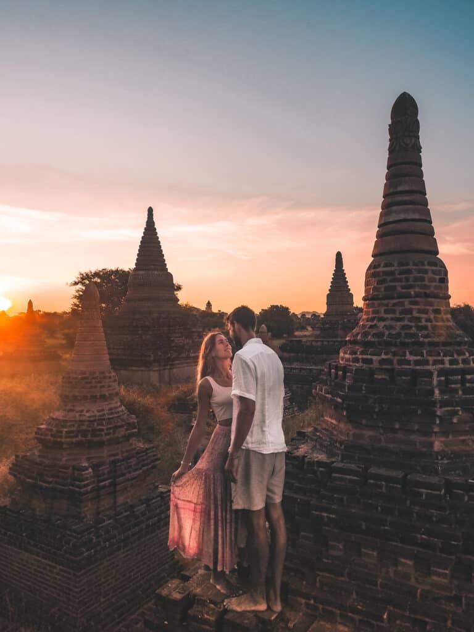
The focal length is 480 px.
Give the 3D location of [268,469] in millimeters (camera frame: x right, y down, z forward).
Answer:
(264, 1297, 4066)

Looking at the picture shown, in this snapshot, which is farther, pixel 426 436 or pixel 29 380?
pixel 29 380

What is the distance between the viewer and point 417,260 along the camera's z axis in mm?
5906

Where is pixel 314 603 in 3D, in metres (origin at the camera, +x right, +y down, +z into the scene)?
(0.78, 2.90, 4.84)

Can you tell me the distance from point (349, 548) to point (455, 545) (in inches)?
40.6

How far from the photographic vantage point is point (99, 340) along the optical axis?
30.2 ft

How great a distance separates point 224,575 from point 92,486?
13.0ft

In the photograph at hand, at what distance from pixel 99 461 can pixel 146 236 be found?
15087 millimetres

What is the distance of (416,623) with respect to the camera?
174 inches

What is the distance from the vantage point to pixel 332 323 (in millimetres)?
21281

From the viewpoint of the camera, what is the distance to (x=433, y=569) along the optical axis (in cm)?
451

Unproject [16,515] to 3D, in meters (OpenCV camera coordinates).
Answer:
(-3.74, 3.39, 8.17)

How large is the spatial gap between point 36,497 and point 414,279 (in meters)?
7.13

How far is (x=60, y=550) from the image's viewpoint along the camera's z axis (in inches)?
294

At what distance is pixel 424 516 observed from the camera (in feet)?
15.2

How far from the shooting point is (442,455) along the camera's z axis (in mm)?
5098

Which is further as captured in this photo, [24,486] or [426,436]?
[24,486]

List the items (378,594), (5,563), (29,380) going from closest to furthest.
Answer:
1. (378,594)
2. (5,563)
3. (29,380)

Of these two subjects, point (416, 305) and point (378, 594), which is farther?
point (416, 305)

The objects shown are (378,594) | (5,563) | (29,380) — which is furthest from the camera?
(29,380)

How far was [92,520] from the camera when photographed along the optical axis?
787 cm

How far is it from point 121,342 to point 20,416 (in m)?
4.94

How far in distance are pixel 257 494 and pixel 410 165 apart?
451cm
